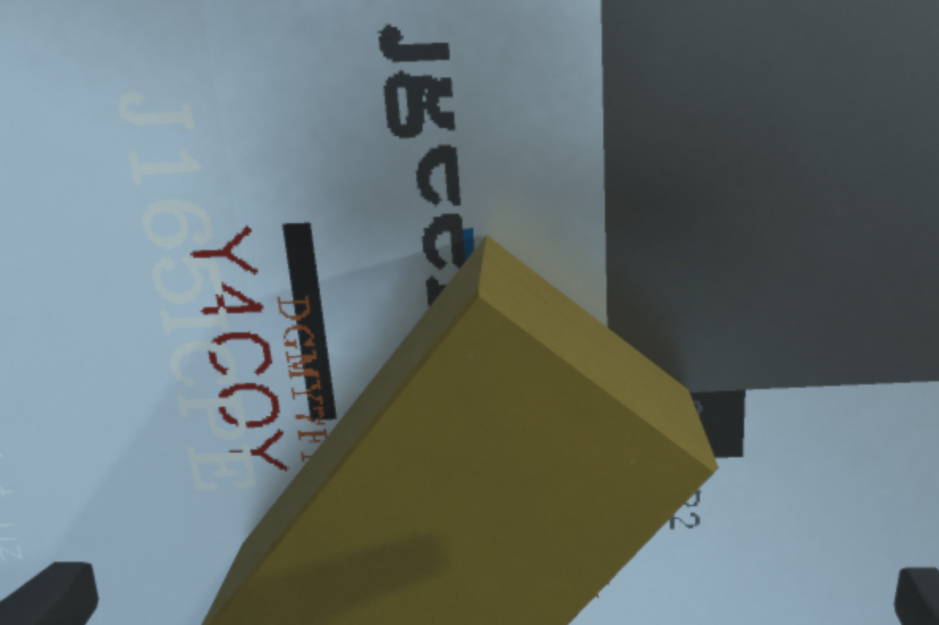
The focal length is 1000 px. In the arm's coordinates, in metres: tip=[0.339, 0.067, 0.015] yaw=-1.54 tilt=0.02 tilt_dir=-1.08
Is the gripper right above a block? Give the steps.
Block: pixel (458, 515)
Spot straight below the gripper: (504, 436)
Gap right in the image ~ -0.007 m
Gap up in the image ~ -0.014 m
Image right, in the arm's axes = (cos(yaw), sin(yaw)) = (cos(-1.54), sin(-1.54)) = (0.031, -1.000)
Image up, in the arm's axes = (-sin(yaw), cos(yaw)) = (1.000, 0.031)
Move = gap right * image right + gap up * image up = -0.007 * (0.031, -1.000) + (-0.014) * (1.000, 0.031) = (-0.014, 0.007) m
Target = tip + move = (0.339, 0.067) + (-0.014, 0.007) = (0.325, 0.074) m
Distance to move = sqrt((-0.014)**2 + 0.007**2) = 0.016 m
Lined up (within 0.02 m)? 0.016 < 0.02, so yes
